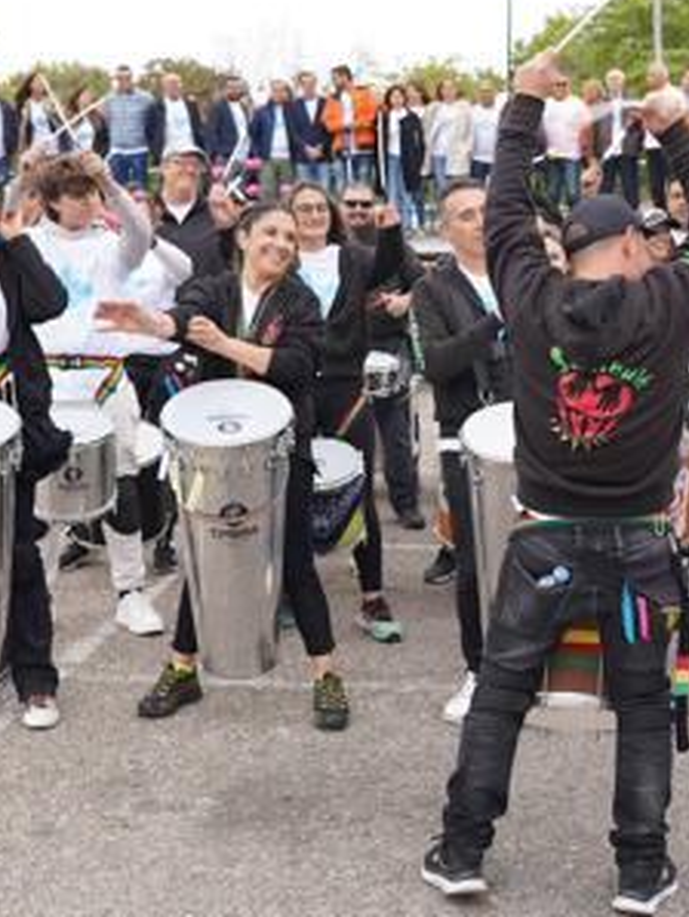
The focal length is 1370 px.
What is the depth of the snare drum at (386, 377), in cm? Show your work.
Opposite edges: (383, 351), (383, 398)
Actual span ≈ 22.8 cm
Apparent span = 398 − 351 = 47 px
Distance from the camera = focal length × actual span / apparent span = 1370 × 22.8 / 47 = 664.6 cm
